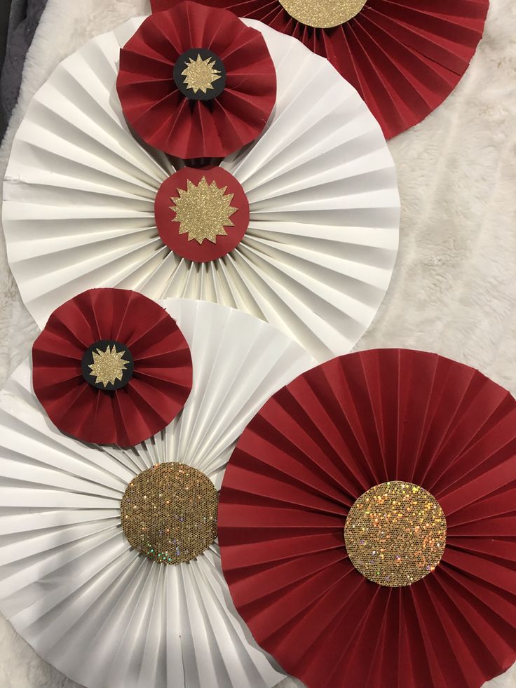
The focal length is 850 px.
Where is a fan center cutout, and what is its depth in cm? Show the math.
Location: (395, 534)
Opposite edges: (376, 581), (414, 484)
Apparent span = sqrt((414 - 376)**2 + (581 - 484)**2) = 104 px
Actual span ~ 9.8 cm
Depth = focal length * actual span / apparent span = 850 * 9.8 / 104 = 80.1 cm
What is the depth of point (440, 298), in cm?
86.5
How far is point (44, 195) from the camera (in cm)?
84.6
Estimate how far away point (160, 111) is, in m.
0.820
